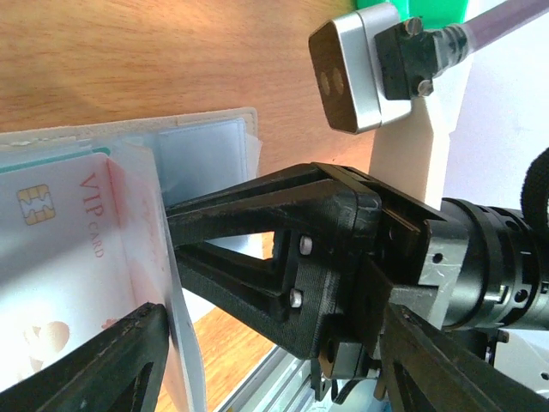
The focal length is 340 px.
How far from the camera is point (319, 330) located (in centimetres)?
12.0

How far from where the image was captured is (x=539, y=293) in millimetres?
131

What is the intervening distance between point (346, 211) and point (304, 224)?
15 mm

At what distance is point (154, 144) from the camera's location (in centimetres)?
14.2

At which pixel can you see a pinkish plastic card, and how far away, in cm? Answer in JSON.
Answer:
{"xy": [69, 258], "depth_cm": 11.7}

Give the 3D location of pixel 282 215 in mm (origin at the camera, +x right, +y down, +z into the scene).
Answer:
(4, 4, 115)

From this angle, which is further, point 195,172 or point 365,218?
point 195,172

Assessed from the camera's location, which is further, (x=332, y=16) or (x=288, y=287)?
(x=332, y=16)

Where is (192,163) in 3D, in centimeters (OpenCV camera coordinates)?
(-3.8, -1.9, 16.2)

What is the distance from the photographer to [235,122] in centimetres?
18.3

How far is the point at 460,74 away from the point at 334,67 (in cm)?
37.2

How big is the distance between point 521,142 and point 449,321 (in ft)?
1.666

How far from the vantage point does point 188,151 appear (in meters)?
0.158

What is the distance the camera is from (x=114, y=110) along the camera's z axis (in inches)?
4.95

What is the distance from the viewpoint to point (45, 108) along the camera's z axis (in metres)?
0.106

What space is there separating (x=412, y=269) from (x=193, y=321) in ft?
0.411

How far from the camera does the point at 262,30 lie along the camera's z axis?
0.191 metres

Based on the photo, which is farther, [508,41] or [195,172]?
[508,41]
